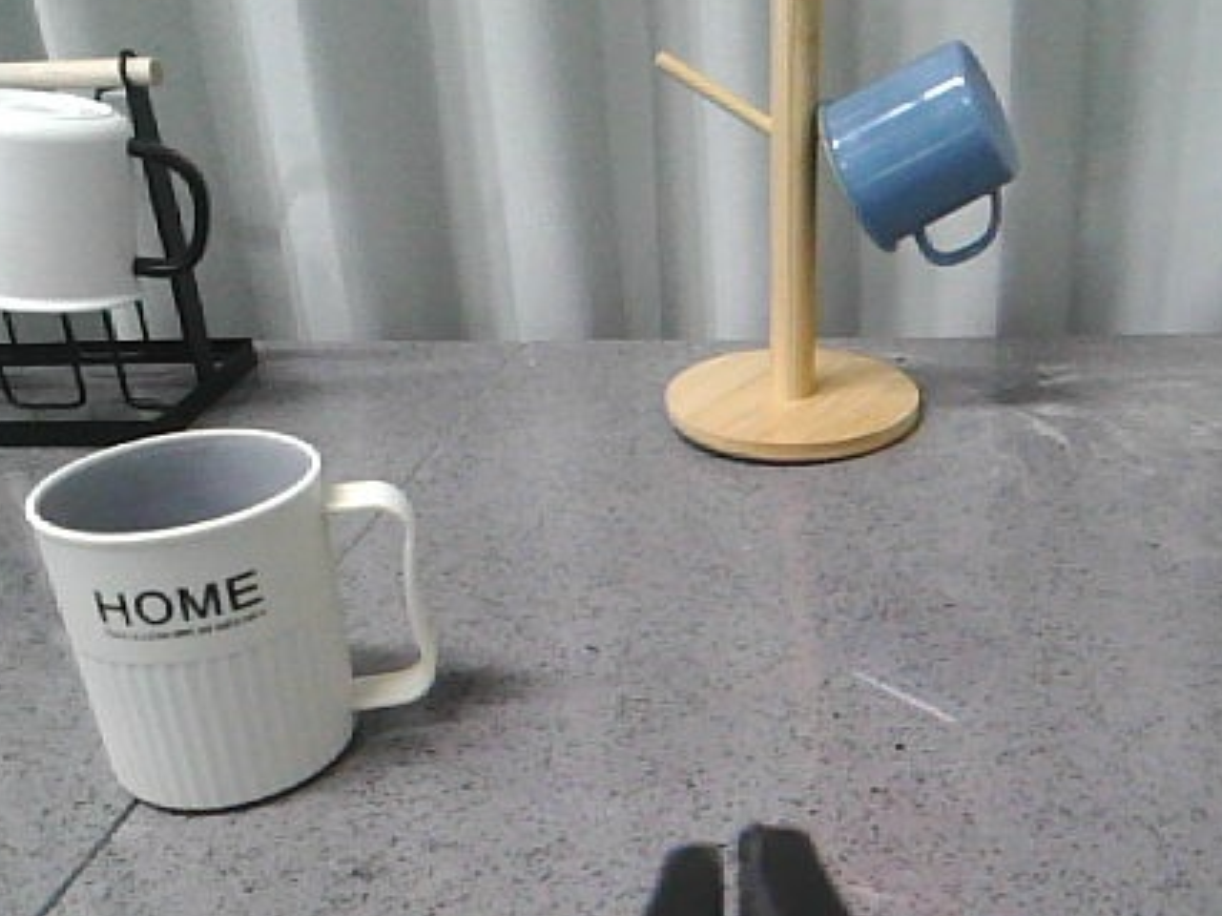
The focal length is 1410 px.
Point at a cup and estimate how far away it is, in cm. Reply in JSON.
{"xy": [181, 539], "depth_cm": 38.8}
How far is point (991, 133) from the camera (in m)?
0.599
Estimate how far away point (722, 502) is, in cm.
61.9
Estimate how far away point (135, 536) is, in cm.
38.5
